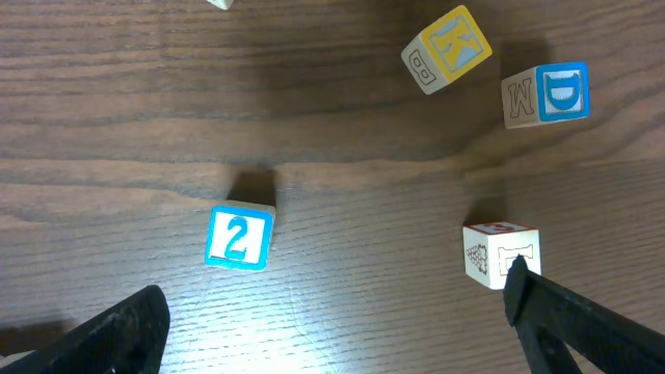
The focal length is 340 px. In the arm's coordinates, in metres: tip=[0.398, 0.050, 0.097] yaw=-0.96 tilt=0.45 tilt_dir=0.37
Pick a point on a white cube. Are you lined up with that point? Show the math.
White cube: pixel (241, 219)
Where the gripper would land: (309, 246)
Error right in the picture ≈ -0.034 m
Error up in the picture ≈ 0.019 m
Picture right, in the arm's axes = (cos(yaw), sin(yaw)) = (cos(-0.96), sin(-0.96)) = (0.574, -0.819)
Picture up, in the arm's axes = (-sin(yaw), cos(yaw)) = (0.819, 0.574)
Move = error right × picture right + error up × picture up = -0.034 × (0.574, -0.819) + 0.019 × (0.819, 0.574) = (-0.004, 0.039) m
New position = tip + move = (0.398, 0.050) + (-0.004, 0.039) = (0.394, 0.089) m
Length of the move = √((-0.004)² + 0.039²) = 0.039 m
Lined up (within 0.02 m)? 0.039 ≥ 0.02, so no
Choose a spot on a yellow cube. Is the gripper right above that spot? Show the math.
Yellow cube: pixel (449, 48)
Where the gripper would land: (309, 246)
Error right in the picture ≈ 0.068 m
Error up in the picture ≈ 0.106 m
Picture right, in the arm's axes = (cos(yaw), sin(yaw)) = (cos(-0.96), sin(-0.96)) = (0.574, -0.819)
Picture up, in the arm's axes = (-sin(yaw), cos(yaw)) = (0.819, 0.574)
Move = error right × picture right + error up × picture up = 0.068 × (0.574, -0.819) + 0.106 × (0.819, 0.574) = (0.126, 0.005) m
New position = tip + move = (0.398, 0.050) + (0.126, 0.005) = (0.524, 0.055) m
Length of the move = √(0.126² + 0.005²) = 0.126 m
Lined up (within 0.02 m)? 0.126 ≥ 0.02, so no
